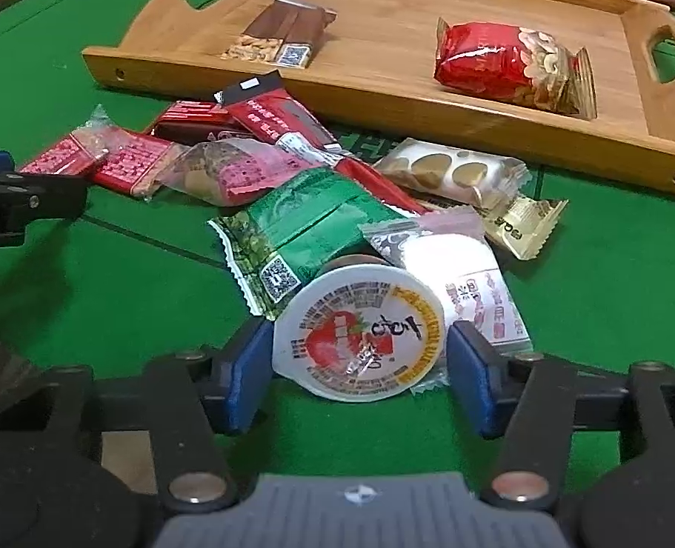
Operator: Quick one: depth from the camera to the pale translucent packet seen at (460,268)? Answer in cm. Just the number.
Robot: 17.6
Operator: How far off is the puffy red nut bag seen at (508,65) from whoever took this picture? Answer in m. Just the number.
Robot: 0.245
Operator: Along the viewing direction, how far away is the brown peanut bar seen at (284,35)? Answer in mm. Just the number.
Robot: 309
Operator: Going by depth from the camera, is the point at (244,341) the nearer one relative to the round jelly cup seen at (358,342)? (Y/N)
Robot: Y
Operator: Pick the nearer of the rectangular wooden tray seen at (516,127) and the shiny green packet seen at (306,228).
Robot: shiny green packet
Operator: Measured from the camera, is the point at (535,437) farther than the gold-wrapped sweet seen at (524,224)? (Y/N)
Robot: N
